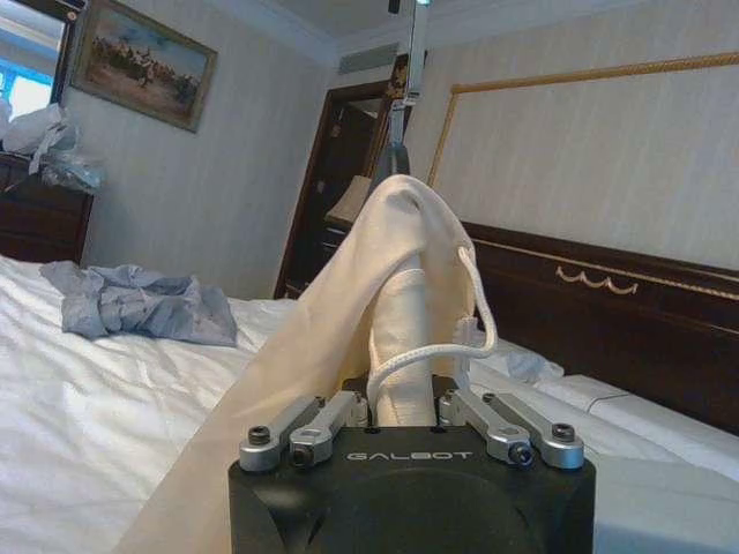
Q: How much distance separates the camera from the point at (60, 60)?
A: roughly 275 centimeters
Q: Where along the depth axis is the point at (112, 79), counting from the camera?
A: roughly 297 centimeters
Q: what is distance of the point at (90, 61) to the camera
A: roughly 288 centimeters
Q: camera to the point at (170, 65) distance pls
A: roughly 314 centimeters
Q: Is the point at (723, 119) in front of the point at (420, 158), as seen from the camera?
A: yes
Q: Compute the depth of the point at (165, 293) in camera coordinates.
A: roughly 123 centimeters
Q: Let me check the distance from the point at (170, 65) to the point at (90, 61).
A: roughly 48 centimeters
